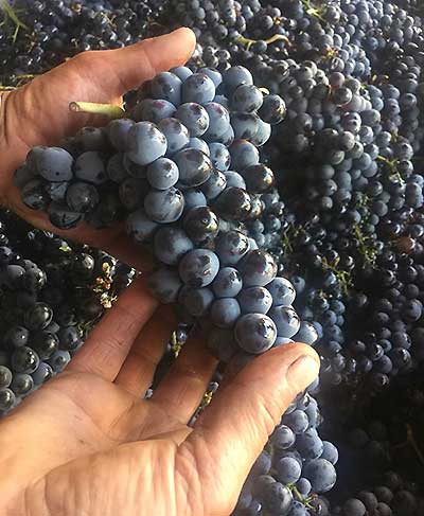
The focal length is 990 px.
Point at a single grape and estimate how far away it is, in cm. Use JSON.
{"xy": [51, 163], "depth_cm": 32.1}
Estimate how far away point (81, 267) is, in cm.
38.4
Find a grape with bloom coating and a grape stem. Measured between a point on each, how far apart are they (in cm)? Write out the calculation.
Grape with bloom coating: at (255, 333), depth ≈ 30.4 cm
Grape stem: at (98, 109), depth ≈ 34.1 cm
Difference in the image plane ≈ 9.1 cm
Depth difference = 34.1 − 30.4 = 3.7 cm
Straight-line distance = √(difference in the image plane² + depth difference²) = √(9.1² + 3.7²) = 9.8 cm
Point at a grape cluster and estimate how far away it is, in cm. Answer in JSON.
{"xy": [184, 198], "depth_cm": 32.1}
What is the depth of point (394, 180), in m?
0.434
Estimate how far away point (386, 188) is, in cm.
43.5
